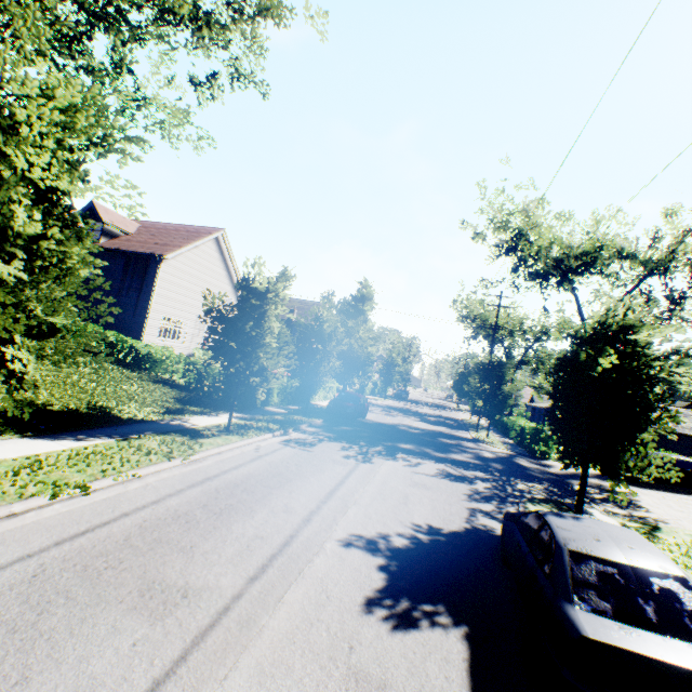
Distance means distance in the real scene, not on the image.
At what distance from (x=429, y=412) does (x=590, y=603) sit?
124 feet

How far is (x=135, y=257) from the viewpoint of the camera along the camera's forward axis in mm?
25516

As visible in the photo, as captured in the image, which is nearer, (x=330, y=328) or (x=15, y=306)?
(x=15, y=306)

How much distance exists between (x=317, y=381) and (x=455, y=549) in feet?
41.8

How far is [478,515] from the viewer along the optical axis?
376 inches

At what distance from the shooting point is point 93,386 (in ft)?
45.7

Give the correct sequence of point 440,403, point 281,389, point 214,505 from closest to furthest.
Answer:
point 214,505 → point 281,389 → point 440,403

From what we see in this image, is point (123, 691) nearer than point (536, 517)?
Yes

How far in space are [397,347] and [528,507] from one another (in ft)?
209

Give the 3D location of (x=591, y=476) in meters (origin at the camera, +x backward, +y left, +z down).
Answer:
(-18.36, -13.05, 6.91)

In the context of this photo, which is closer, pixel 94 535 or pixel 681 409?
pixel 94 535

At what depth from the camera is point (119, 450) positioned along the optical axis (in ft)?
27.9

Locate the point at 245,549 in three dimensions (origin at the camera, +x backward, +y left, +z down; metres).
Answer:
(-5.68, 1.64, 3.35)

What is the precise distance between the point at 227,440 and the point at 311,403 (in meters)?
14.3

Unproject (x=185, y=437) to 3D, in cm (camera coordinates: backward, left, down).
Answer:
(-1086, 504, 287)

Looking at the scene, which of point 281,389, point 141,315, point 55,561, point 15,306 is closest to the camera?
point 55,561

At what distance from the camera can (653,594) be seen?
3.93 metres

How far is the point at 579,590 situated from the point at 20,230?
28.0 ft

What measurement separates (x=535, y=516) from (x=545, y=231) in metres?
25.5

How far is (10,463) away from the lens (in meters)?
6.79

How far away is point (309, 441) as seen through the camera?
46.3 ft

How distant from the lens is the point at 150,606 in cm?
414

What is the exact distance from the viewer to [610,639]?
3449 millimetres
